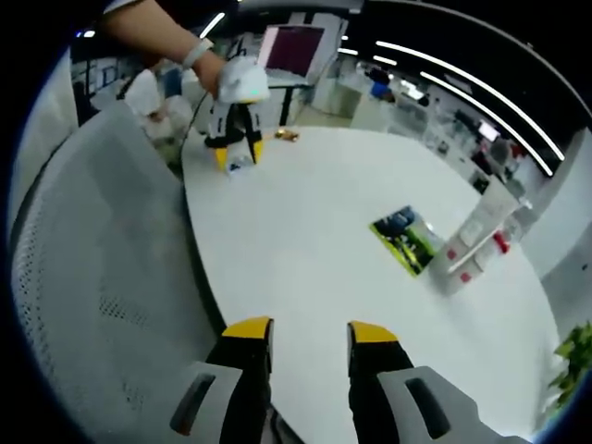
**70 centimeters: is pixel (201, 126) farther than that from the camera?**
Yep

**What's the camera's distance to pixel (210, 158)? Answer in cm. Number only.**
34.3

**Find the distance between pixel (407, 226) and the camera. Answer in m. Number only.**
0.336

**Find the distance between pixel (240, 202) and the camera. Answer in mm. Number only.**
284

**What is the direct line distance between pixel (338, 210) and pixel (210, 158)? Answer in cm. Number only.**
27.4

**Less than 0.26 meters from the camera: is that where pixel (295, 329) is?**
Yep

